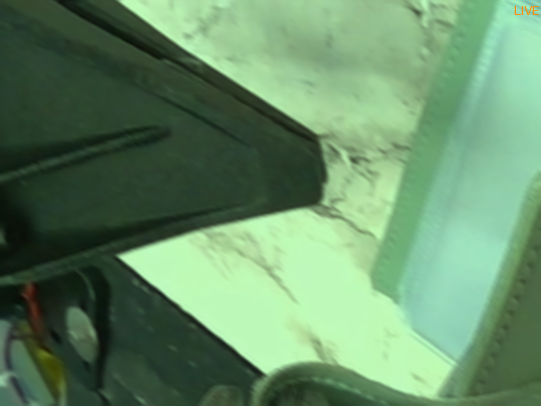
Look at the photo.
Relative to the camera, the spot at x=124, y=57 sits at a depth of 18 centimetres.
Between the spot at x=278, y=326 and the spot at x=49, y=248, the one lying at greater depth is the spot at x=278, y=326.
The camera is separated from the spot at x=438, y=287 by 22 centimetres.
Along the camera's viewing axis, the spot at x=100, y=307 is 42 centimetres out.
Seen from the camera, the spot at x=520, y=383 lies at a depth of 15 centimetres.
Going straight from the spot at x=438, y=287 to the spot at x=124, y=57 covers 10 centimetres.
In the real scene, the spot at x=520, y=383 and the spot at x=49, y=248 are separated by 11 centimetres, point to point.
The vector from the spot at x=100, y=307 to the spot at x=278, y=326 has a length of 14 centimetres.
